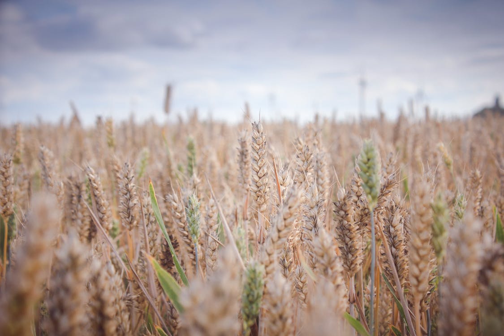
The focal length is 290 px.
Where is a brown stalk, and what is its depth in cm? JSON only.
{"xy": [226, 226], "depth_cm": 34.6}
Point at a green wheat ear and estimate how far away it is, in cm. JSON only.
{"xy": [439, 226], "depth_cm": 31.1}
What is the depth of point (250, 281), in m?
0.284
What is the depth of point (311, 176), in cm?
51.0
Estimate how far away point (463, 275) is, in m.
0.252
